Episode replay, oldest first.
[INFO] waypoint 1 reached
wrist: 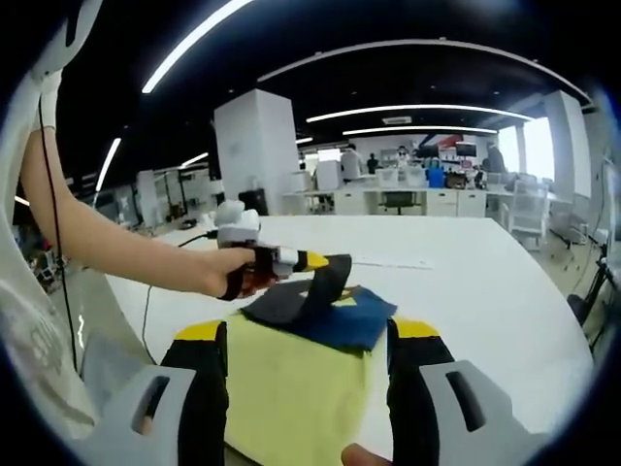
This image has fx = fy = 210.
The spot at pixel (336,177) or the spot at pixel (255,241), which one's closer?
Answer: The spot at pixel (255,241).
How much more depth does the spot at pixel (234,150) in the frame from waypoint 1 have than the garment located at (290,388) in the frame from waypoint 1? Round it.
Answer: ~2.9 m.
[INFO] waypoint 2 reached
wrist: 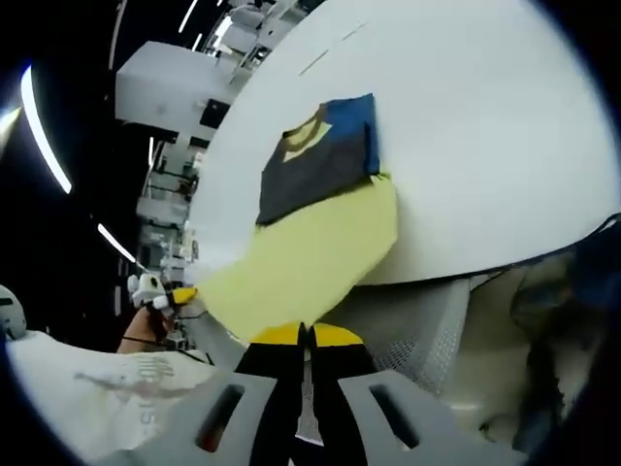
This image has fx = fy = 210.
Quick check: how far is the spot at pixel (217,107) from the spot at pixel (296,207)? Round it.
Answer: ~2.8 m.
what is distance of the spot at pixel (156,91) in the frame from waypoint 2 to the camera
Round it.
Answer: ~1.8 m.
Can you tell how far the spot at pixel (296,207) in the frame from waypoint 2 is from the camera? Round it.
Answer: ~0.4 m.
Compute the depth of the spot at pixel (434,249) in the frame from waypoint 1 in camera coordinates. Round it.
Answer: ~0.6 m.
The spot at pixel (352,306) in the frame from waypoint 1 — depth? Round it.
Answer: ~0.4 m.
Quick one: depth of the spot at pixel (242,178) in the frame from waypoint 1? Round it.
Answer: ~3.2 m.
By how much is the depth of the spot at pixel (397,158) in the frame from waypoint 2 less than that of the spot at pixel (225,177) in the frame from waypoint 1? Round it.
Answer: 3.1 m.
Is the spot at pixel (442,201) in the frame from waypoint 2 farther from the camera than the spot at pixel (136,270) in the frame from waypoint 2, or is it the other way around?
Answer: The spot at pixel (136,270) in the frame from waypoint 2.
